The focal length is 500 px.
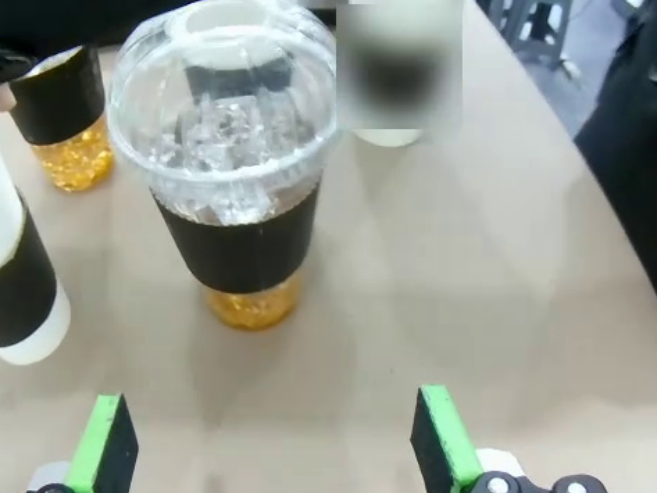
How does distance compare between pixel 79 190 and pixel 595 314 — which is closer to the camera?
pixel 595 314

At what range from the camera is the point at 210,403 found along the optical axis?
25.6 centimetres

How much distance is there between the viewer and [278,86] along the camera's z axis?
154mm

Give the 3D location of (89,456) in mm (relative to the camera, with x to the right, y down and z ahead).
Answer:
(-58, 51, 105)

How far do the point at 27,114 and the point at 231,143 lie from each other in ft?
0.68

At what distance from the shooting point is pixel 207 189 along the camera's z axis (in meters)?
0.16

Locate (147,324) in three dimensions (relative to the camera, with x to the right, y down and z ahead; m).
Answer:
(-0.106, 0.046, 0.282)

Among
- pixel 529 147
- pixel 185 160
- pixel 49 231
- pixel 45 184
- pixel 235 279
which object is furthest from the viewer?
pixel 529 147

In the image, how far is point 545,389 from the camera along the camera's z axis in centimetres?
26.7

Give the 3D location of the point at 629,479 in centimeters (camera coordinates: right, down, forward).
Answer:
(17.3, 13.4, 23.1)

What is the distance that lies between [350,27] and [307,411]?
0.24m

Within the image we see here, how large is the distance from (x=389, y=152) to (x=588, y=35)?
2.71 meters

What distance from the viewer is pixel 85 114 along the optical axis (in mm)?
296

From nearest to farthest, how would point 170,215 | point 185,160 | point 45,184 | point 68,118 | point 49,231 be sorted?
point 185,160 → point 170,215 → point 68,118 → point 49,231 → point 45,184

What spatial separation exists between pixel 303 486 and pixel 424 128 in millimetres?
286

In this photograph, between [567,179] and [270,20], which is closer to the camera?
[270,20]

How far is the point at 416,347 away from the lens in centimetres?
28.2

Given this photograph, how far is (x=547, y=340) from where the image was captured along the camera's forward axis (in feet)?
0.94

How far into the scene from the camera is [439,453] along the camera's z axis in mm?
115

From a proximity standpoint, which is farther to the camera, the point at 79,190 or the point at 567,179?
the point at 567,179

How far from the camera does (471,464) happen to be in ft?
0.35

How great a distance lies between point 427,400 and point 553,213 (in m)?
0.27

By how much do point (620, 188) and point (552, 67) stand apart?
2086mm
